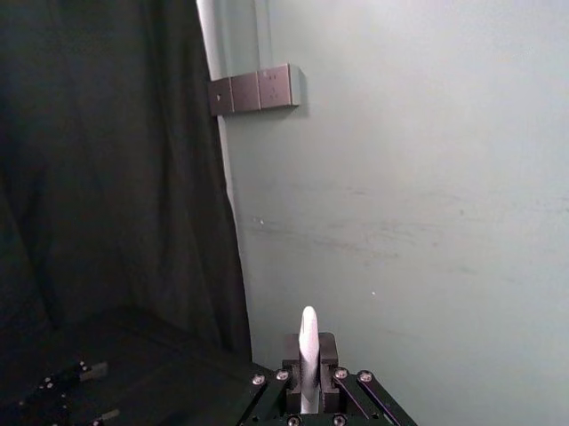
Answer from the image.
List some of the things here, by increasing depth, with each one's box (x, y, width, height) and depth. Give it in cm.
wall socket box: [208, 64, 93, 51], 77.9 cm
black curtain: [0, 0, 251, 358], 85.6 cm

